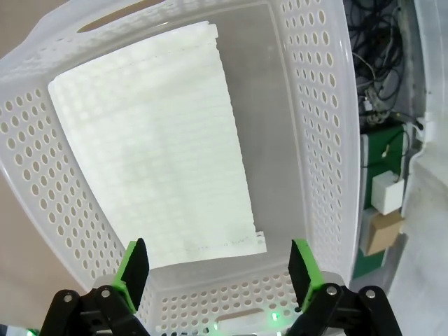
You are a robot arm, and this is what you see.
How much larger is the depth of the spot at (399, 146) than that of the spot at (31, 110)? A rough figure will do. Spell it out.
Eight hundred thirty-three millimetres.
Length of the straight line joining the spot at (43, 54) and the spot at (399, 146)? A rough figure will do. Spell it out.
One thousand two hundred sixty-one millimetres.
Can you tell how far the spot at (138, 49) is from the camera? A rough figure will do. Spell it out.
One hundred fifty-nine millimetres.
